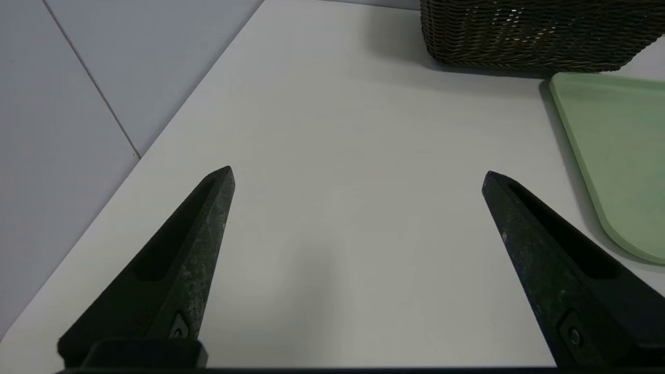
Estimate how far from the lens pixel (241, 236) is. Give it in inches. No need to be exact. Maybe 11 inches.
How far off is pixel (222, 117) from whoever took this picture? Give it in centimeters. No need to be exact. Roughly 38 centimeters.
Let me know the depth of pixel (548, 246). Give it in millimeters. Depth: 86 millimeters.
